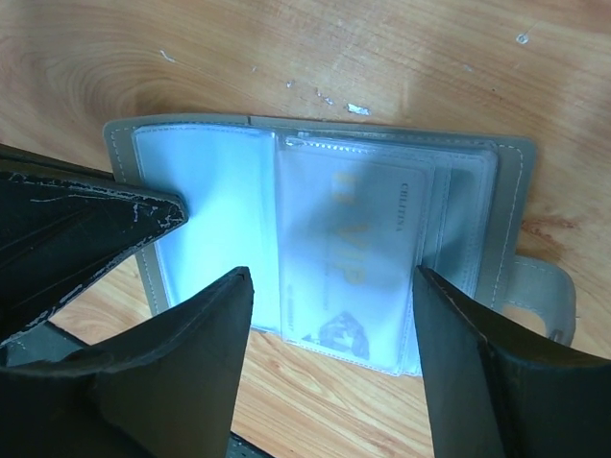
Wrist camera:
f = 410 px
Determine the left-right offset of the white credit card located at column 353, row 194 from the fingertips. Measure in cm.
right by 1.4cm

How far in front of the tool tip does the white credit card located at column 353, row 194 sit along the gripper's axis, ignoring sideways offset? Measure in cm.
2.3cm

